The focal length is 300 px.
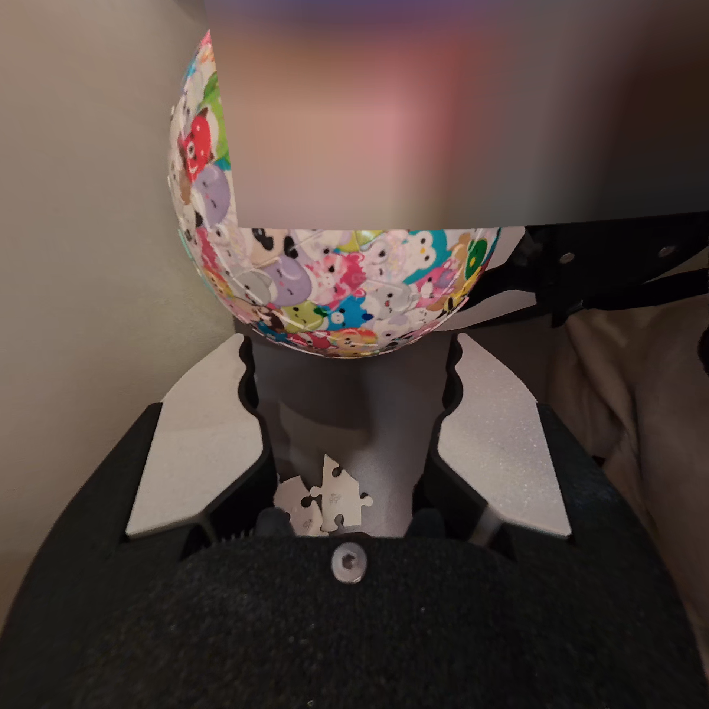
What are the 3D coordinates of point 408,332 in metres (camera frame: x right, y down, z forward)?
(0.019, -0.008, 0.108)

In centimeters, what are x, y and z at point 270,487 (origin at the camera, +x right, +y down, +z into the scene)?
(-2.1, 3.3, 7.4)

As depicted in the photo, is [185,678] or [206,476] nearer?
[185,678]

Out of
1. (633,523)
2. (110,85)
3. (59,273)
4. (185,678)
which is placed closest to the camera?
(185,678)

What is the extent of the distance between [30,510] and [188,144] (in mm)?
170

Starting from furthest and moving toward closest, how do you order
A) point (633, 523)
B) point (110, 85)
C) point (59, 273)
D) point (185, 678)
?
point (110, 85)
point (59, 273)
point (633, 523)
point (185, 678)

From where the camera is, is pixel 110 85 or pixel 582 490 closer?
pixel 582 490

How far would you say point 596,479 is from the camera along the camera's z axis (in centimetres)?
6.6

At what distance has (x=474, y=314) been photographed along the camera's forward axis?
0.174m

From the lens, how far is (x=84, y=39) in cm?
18.4

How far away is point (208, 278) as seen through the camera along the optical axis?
100 mm

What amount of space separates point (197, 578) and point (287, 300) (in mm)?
66

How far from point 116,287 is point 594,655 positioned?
216 millimetres

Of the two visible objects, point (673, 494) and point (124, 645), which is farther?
point (673, 494)

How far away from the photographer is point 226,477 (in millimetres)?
66

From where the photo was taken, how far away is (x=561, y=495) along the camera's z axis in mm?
63

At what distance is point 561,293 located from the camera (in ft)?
0.515

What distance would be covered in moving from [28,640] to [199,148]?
10.0 cm

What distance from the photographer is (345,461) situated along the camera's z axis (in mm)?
176

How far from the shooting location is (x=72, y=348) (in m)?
0.150

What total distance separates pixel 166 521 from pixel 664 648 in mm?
83

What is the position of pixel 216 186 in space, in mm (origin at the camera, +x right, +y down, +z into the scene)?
(-35, -43, 76)

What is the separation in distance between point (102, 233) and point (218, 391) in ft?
0.480
